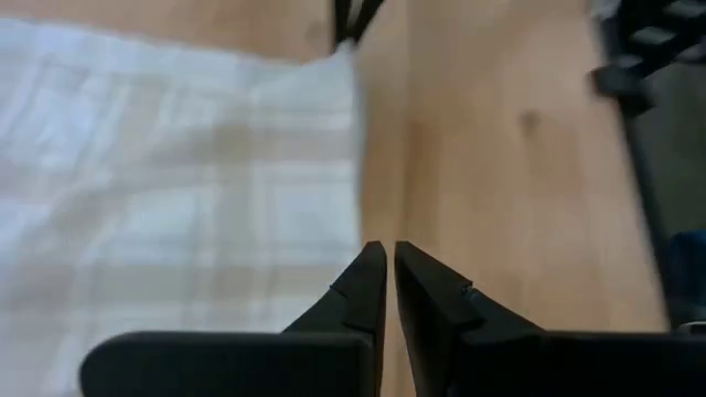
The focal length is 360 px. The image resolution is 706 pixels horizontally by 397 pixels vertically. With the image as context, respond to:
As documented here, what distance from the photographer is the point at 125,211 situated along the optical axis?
0.586 ft

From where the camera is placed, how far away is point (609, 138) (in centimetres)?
28.2

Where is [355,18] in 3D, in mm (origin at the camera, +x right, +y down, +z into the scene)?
(0, -110, 213)

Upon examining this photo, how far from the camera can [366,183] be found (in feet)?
0.713

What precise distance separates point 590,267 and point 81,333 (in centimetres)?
28.4

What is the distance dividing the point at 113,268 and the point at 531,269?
9.05 inches

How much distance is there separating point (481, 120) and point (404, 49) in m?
0.080

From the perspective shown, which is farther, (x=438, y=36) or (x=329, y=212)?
(x=438, y=36)

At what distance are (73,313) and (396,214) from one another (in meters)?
0.166

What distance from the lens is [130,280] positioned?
0.167 m

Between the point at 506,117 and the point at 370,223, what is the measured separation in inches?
5.59

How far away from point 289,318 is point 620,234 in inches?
9.12

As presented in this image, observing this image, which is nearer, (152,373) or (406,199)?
(152,373)

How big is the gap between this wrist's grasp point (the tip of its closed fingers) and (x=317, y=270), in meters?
0.086

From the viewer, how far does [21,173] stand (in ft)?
0.574

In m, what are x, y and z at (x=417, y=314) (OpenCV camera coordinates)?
(0.014, 0.026, 0.082)

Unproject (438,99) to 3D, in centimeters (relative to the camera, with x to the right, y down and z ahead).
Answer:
(6.0, -7.4, 25.7)

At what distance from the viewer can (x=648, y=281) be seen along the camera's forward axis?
0.776 feet

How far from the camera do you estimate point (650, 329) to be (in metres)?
0.223

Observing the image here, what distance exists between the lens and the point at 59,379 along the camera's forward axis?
14.7 centimetres

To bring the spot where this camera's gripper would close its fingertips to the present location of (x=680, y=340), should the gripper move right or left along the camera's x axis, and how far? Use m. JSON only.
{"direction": "right", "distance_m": 0.022}

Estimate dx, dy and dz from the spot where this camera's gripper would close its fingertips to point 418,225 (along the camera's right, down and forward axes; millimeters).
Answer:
(27, -5, 105)

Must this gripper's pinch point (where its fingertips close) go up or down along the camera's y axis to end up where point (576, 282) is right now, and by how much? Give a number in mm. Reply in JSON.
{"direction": "down", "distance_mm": 32}

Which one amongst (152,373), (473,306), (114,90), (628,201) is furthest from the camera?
(628,201)

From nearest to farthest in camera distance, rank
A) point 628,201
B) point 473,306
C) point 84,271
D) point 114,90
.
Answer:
point 473,306 → point 84,271 → point 114,90 → point 628,201

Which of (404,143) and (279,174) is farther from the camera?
(404,143)

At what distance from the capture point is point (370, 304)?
0.067 m
